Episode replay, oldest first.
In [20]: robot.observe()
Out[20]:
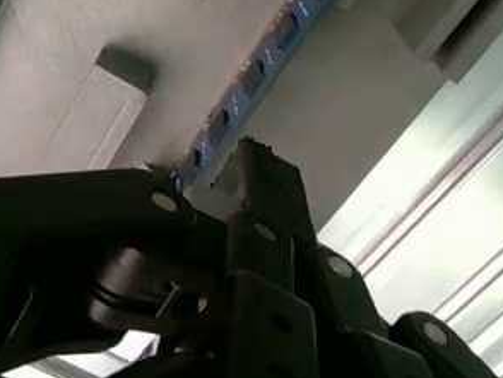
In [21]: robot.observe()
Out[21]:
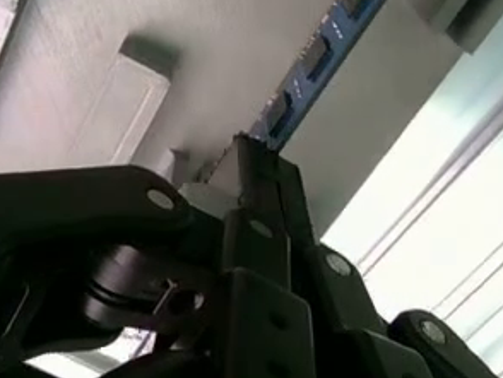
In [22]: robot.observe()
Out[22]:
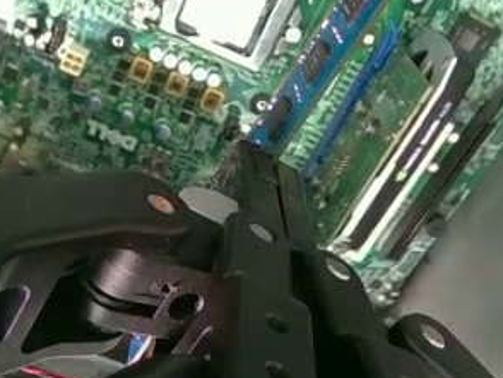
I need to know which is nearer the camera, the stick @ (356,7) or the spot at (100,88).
the stick @ (356,7)
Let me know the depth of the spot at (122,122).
33.6 cm
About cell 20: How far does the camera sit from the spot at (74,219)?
10.1 cm
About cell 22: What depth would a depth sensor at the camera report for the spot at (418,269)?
38.2 cm
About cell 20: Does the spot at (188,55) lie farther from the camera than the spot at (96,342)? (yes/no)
yes
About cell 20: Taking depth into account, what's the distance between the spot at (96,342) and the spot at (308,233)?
4.8 cm
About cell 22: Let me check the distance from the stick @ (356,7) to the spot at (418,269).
22.8 cm
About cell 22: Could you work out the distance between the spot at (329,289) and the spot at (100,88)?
23.4 cm
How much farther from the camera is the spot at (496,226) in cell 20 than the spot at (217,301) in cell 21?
13.6 cm
